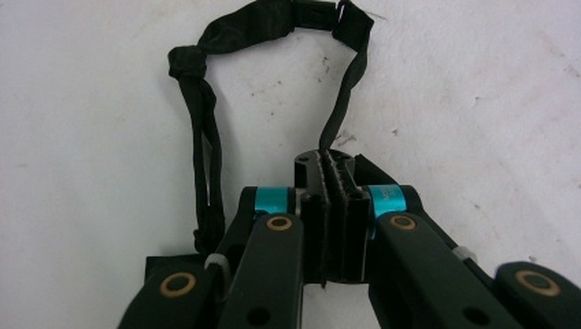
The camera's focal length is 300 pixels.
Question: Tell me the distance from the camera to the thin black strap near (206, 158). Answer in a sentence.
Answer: From the look of it, the thin black strap near (206, 158) is 12.1 cm from the camera.

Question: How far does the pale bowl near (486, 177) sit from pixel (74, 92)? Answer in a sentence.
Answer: I can't find the pale bowl in this picture.

